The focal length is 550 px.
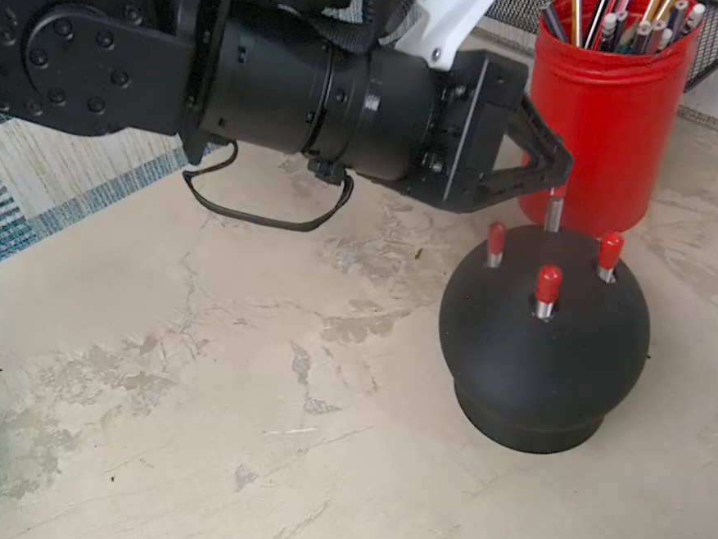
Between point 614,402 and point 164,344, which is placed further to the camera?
point 164,344

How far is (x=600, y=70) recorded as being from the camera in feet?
1.317

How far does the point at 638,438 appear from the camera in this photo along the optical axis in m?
0.377

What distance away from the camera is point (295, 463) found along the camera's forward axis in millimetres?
380

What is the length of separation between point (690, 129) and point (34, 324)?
0.659 metres

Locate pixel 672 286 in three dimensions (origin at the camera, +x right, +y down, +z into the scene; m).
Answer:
(0.237, 0.013, 0.458)

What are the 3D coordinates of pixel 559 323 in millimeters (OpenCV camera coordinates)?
(105, 27, 310)

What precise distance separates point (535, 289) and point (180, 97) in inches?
8.22

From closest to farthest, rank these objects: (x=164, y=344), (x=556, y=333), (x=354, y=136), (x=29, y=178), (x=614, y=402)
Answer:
(x=354, y=136), (x=556, y=333), (x=614, y=402), (x=164, y=344), (x=29, y=178)

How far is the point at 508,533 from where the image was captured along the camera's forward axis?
34.2 centimetres

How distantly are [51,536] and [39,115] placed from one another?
0.298 m

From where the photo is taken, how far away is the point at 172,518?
0.359m

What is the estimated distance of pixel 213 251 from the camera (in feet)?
1.757

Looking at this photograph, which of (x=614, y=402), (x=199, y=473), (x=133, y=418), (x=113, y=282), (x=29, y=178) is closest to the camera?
(x=614, y=402)

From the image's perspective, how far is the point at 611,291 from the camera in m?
0.319

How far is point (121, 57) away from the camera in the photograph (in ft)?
0.602

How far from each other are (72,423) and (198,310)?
0.443 feet

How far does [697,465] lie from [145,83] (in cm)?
37.3

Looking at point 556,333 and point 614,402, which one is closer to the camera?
point 556,333

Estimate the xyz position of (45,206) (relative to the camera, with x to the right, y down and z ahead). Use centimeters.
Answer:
(-38.0, -7.0, 62.6)

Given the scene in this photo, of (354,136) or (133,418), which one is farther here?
(133,418)

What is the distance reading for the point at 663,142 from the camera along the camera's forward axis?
460 millimetres

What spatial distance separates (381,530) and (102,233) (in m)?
0.415
